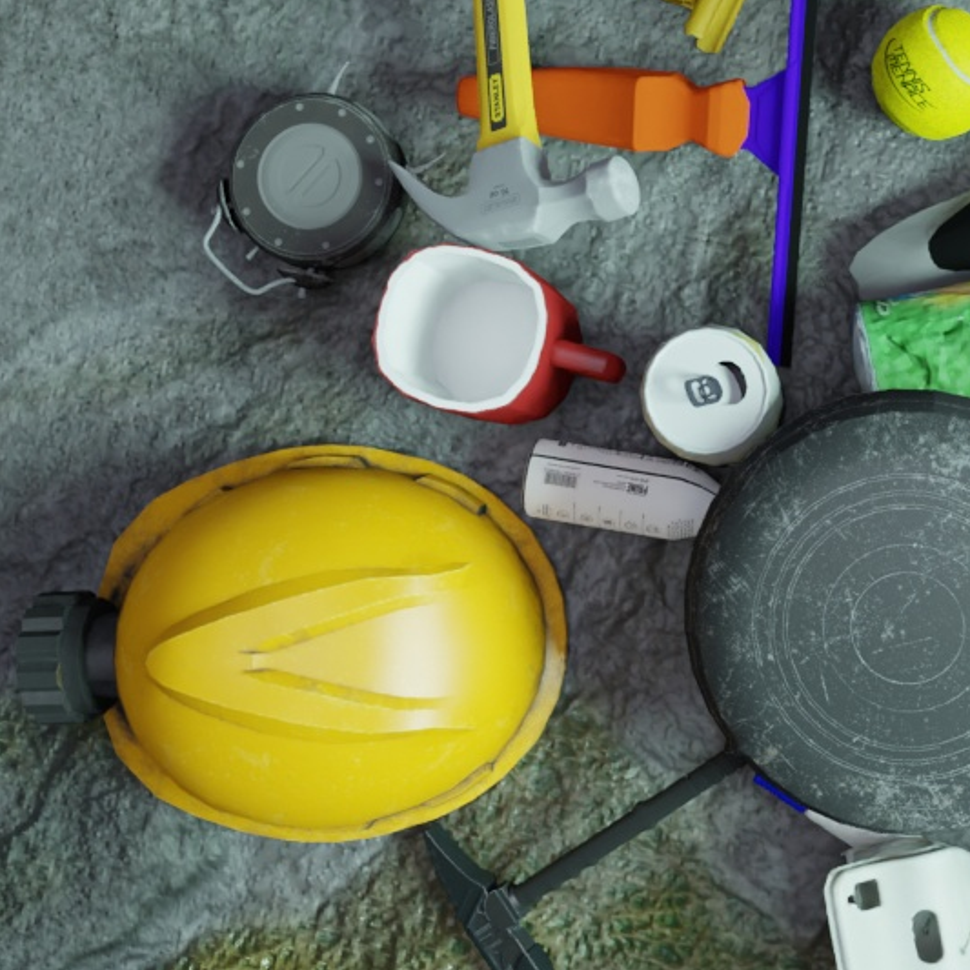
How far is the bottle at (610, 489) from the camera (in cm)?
85.3
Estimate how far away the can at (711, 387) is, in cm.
81.0
